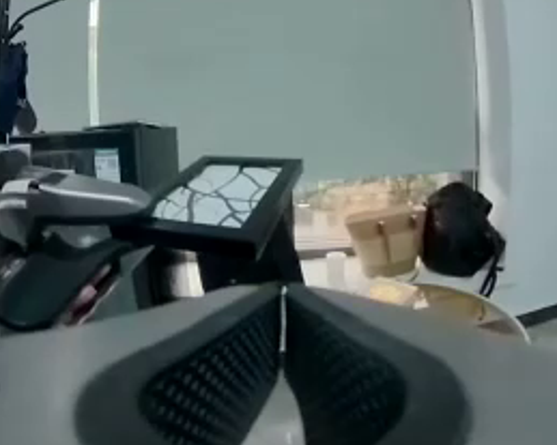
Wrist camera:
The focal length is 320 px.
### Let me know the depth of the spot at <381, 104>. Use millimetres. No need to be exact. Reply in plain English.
That's 1225 mm.

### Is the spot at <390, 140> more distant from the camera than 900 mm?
yep

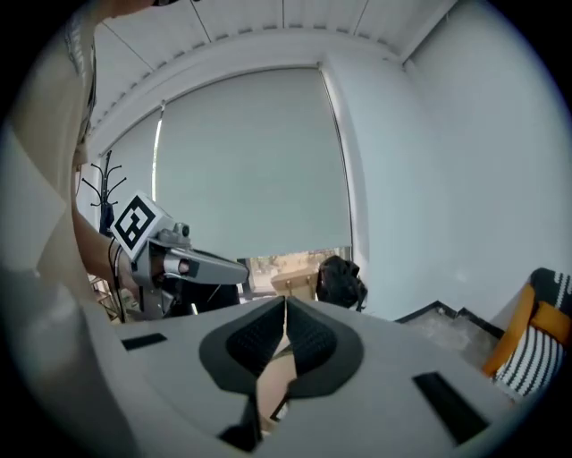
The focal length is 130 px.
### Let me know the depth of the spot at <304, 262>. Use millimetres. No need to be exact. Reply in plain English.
That's 1299 mm.

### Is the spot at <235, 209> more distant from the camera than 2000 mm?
nope

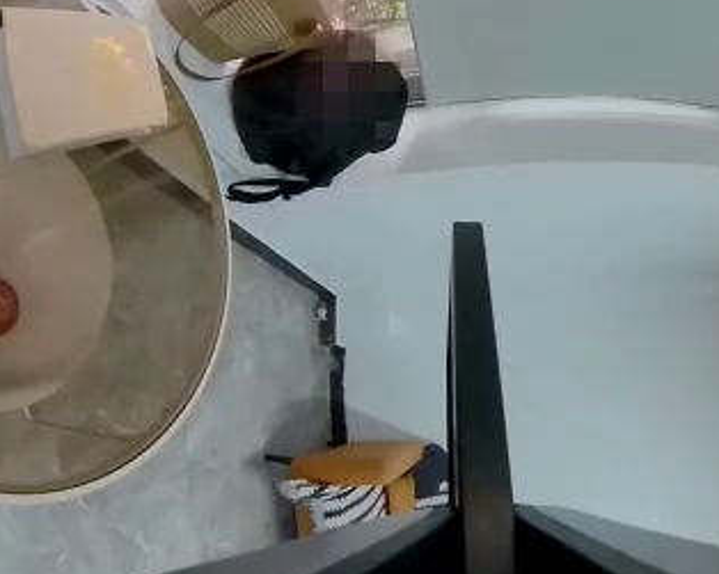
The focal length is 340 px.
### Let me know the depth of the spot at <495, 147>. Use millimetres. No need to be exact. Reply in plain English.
That's 844 mm.

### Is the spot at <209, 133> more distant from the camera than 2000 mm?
nope

